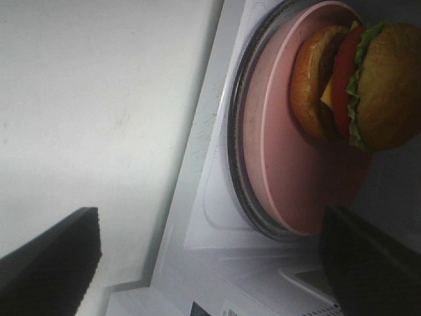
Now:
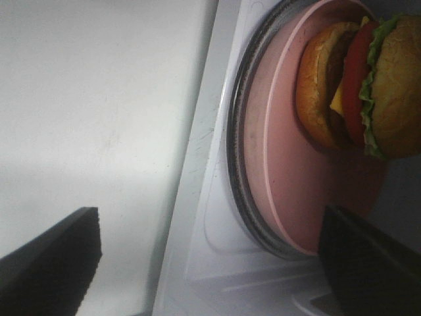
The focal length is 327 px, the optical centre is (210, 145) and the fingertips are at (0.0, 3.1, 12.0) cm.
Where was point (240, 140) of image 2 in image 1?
[239, 126]
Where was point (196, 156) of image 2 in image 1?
[199, 138]
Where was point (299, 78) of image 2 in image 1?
[294, 73]
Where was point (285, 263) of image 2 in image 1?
[275, 243]
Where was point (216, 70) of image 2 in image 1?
[221, 60]
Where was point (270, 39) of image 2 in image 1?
[269, 36]
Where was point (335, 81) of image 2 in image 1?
[326, 77]
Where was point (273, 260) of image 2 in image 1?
[264, 239]
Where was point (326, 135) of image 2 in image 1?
[316, 126]
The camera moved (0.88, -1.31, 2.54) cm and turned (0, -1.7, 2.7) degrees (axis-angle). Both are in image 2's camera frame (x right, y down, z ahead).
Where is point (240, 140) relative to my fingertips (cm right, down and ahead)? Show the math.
In image 1: (239, 126)
Lens distortion: small
Without the rotation = (239, 126) rotated by (0, 1.7, -2.7) degrees = (248, 124)
Shift in y = 124 − 140 = -16 px
Pixels from centre = 124 − 145 = -21 px
Depth = (focal length × move down − pixels from centre × move ahead) ÷ shift = (327 × (-1.31) − (-21) × 2.54) ÷ (-16) = (-428.37 − (-53.34)) ÷ (-16) = -375.03 ÷ (-16) = 23.4 cm
Right of the camera = (x − centre x) × depth ÷ focal length = (240 − 210) × 23.4 ÷ 327 = 2.1 cm
Down from the camera = (y − centre y) × depth ÷ focal length = (140 − 145) × 23.4 ÷ 327 = -0.4 cm
Offset = (right, down, depth) − fingertips = (2.1, -0.4, 23.4) − (0.0, 3.1, 12.0) = (2.1, -3.5, 11.4) cm
Would closing now pinch that exact spot? no
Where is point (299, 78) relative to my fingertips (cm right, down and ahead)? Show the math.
In image 1: (294, 73)
Lens distortion: small, but the parallax is too slight for a reliable depth
Estimated depth ≈ 25.3 cm
Right of the camera = (x − centre x) × depth ÷ focal length = (299 − 210) × 25.3 ÷ 327 = 6.9 cm
Down from the camera = (y − centre y) × depth ÷ focal length = (78 − 145) × 25.3 ÷ 327 = -5.2 cm
Offset = (right, down, depth) − fingertips = (6.9, -5.2, 25.3) − (0.0, 3.1, 12.0) = (6.9, -8.3, 13.3) cm
Would closing now pinch that exact spot? no
